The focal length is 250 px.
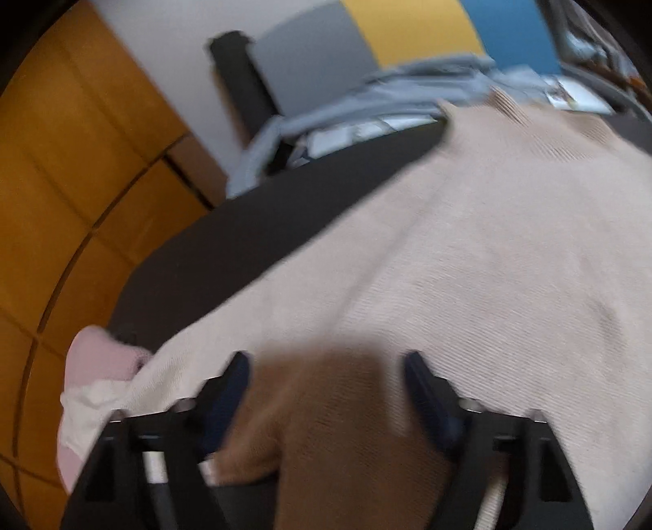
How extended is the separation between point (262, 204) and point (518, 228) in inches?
10.62

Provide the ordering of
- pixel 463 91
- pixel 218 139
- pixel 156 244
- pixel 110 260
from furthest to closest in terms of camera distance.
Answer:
pixel 218 139 → pixel 156 244 → pixel 110 260 → pixel 463 91

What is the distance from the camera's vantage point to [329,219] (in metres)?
0.209

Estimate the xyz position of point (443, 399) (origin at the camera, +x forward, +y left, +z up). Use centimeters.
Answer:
(7.2, -4.0, -3.9)

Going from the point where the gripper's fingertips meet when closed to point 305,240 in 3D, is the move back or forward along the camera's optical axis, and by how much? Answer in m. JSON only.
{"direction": "forward", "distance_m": 0.076}

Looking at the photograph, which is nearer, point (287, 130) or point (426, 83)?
point (426, 83)

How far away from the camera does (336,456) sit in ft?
0.293

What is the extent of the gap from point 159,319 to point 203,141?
121.2cm

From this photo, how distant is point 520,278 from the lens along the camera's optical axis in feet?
0.335

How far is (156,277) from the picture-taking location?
1.128 ft

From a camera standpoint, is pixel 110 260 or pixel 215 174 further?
pixel 215 174

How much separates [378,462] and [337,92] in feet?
2.897

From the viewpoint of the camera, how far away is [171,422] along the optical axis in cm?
6.1

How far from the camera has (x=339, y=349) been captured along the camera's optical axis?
12.0 cm

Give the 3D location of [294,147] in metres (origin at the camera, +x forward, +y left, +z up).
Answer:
(0.652, 0.087, 0.397)

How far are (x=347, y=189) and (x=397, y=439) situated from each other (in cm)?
20.7

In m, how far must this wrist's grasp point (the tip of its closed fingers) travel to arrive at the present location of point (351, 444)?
0.054

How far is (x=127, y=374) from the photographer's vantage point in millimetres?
164

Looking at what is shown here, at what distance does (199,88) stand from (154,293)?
1.121 metres

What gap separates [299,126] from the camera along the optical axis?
0.611 meters

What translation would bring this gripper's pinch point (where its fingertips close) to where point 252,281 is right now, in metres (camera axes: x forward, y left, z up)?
(0.076, 0.061, 0.037)

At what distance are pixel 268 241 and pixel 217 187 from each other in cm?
107.8

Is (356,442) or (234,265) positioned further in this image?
(234,265)

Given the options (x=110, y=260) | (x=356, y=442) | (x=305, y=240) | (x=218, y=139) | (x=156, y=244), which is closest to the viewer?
(x=356, y=442)

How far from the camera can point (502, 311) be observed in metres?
0.098

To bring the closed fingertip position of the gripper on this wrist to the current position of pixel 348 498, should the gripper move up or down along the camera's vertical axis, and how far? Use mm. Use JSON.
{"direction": "down", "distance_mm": 55}

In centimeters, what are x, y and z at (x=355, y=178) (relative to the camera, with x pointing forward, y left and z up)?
(23.2, -3.0, 10.3)
